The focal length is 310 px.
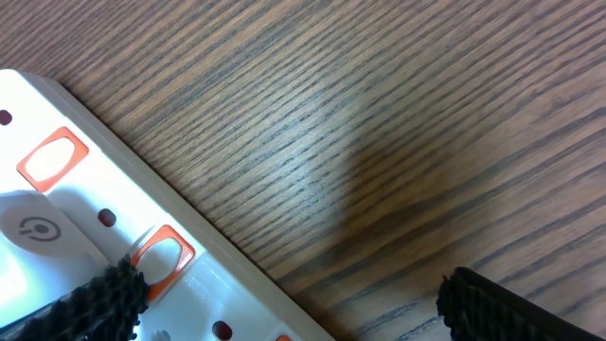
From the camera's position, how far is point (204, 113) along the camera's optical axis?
4.95 inches

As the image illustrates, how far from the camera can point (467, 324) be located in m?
0.09

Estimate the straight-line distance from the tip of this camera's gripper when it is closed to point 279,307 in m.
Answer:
0.02

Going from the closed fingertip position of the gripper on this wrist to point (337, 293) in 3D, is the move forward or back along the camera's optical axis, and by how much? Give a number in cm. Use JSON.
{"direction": "forward", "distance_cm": 2.3}

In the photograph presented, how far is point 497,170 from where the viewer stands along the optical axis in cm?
10.9

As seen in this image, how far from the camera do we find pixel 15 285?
0.08 metres

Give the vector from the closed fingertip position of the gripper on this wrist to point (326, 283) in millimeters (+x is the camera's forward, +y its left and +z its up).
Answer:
(23, -10, -9)

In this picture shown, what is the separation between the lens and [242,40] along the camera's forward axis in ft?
0.40

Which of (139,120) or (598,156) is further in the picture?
(139,120)

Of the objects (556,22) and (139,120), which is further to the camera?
(139,120)

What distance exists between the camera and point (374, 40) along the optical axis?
4.52 inches

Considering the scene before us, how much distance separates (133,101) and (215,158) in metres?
0.04

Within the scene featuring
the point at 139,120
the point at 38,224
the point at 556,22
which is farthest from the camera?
the point at 139,120

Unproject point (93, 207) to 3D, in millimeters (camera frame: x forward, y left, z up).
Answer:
(106, 72, -13)

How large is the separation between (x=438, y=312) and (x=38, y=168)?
153 mm

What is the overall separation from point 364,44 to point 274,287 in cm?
9.8

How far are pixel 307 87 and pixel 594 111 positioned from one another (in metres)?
0.10

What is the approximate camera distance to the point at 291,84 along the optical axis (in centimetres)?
12.0

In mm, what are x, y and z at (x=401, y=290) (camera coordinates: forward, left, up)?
(114, -38, -45)

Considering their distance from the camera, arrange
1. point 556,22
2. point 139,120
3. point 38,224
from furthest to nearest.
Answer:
point 139,120
point 556,22
point 38,224

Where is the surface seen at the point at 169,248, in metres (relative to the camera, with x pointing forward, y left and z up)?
(0.105, 0.045, -0.027)

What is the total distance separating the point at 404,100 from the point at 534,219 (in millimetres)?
62

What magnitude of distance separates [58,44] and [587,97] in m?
0.21

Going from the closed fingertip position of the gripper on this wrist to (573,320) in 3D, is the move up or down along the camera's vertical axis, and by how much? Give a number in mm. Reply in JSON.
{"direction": "down", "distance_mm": 17}

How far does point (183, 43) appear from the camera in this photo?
0.13 m

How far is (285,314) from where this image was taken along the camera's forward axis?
10.7 centimetres
